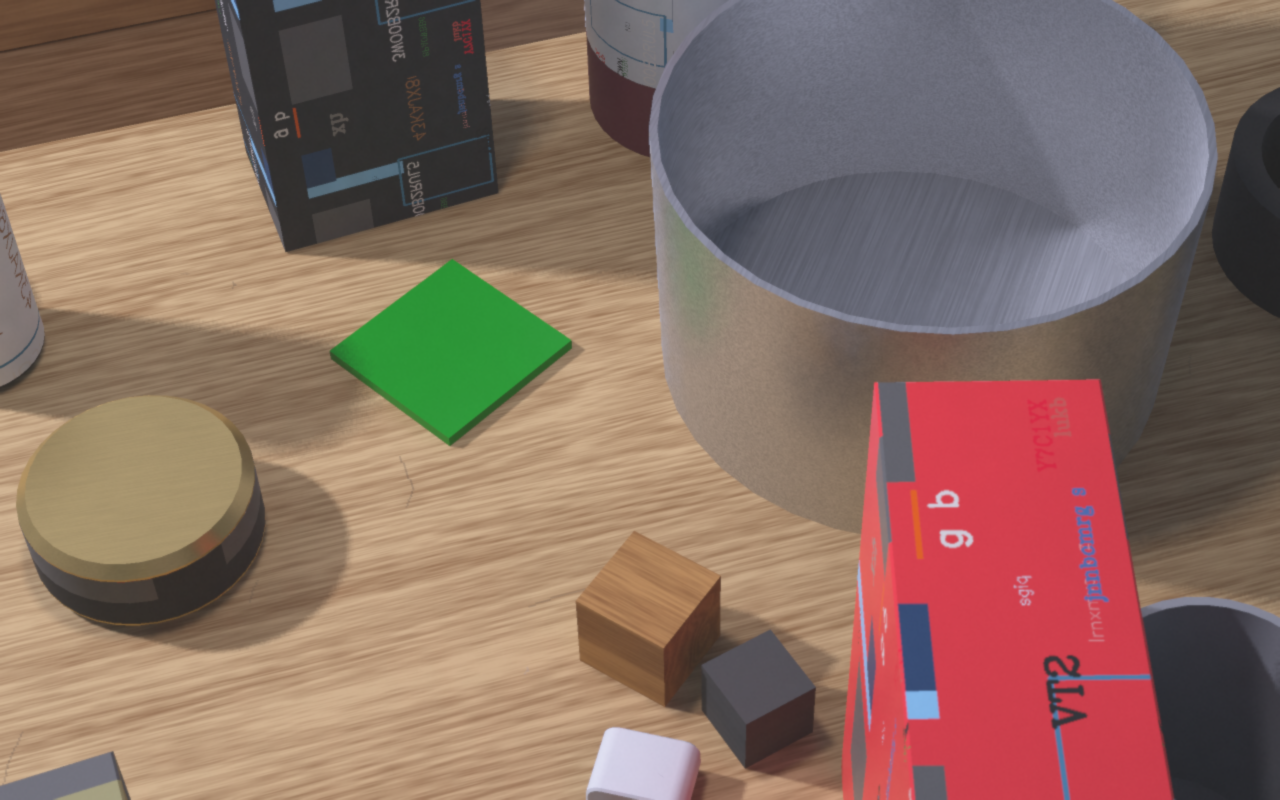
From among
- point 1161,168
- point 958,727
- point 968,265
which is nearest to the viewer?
point 958,727

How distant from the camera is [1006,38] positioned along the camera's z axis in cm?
88.9

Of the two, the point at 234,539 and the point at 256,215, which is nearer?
the point at 234,539

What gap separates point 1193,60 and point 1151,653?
0.384m

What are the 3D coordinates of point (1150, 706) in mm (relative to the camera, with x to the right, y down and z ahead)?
(123, 74, 548)

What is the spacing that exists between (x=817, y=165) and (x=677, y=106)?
0.372 ft

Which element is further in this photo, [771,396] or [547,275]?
[547,275]

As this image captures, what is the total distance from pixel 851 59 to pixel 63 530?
1.166 feet

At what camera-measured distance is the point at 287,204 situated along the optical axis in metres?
0.914

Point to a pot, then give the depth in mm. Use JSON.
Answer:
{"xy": [915, 219], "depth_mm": 933}

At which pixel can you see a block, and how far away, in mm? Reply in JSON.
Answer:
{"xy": [758, 698], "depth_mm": 754}

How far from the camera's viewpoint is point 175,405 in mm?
834

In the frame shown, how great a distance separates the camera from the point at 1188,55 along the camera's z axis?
1.002m

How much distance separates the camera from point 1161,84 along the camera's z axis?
840 mm

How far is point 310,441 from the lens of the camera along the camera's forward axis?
0.867 m

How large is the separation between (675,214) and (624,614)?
0.138m

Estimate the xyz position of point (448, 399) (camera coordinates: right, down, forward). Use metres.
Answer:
(-0.073, 0.000, 0.873)

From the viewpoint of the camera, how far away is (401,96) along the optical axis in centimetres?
89.5

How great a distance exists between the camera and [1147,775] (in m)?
0.536
